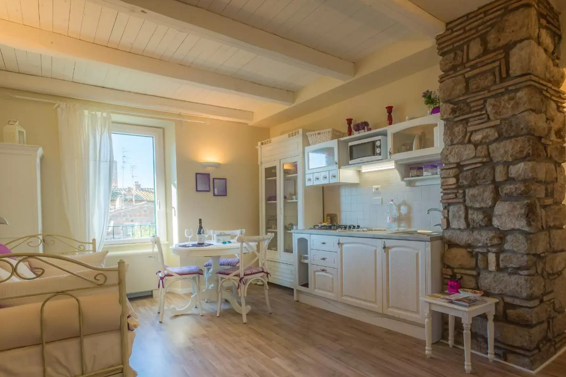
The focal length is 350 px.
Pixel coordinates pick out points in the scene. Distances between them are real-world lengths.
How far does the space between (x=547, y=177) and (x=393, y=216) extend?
5.13 feet

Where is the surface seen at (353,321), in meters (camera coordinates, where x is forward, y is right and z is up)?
(3.39, 0.72, -1.35)

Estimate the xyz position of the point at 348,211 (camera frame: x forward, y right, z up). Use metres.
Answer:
(4.35, 0.85, -0.30)

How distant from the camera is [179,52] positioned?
364 centimetres

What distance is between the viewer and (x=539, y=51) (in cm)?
227

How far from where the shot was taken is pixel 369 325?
10.6ft

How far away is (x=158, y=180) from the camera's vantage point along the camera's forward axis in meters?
5.34

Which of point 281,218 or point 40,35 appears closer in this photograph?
point 40,35

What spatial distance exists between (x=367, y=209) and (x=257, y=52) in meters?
2.11

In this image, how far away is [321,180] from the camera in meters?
4.27

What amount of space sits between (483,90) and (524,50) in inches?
13.9

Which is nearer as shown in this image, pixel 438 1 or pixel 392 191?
pixel 438 1

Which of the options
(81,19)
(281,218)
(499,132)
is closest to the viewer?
(499,132)

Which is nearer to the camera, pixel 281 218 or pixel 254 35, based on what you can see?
pixel 254 35

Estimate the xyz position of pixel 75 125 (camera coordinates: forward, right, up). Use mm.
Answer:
(4450, -2470, 742)

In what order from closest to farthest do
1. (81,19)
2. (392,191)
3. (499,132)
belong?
(499,132) < (81,19) < (392,191)

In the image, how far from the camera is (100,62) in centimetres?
346

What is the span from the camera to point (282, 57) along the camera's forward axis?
3.30 m

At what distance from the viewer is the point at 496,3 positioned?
2.42m

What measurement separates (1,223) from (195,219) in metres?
3.83

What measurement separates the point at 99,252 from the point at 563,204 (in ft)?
12.3

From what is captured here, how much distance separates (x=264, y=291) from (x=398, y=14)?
128 inches

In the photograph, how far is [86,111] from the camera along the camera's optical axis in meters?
4.54
